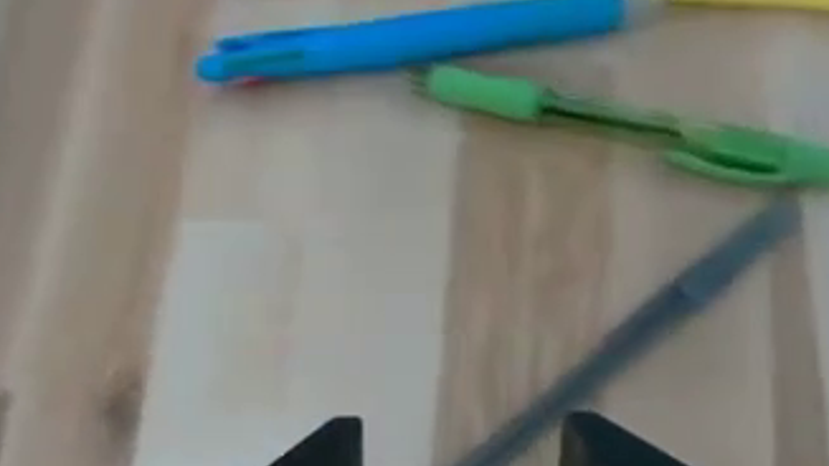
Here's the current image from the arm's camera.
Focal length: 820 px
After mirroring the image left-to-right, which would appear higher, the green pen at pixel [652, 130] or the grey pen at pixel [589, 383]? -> The green pen.
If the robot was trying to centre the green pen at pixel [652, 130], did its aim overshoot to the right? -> No.
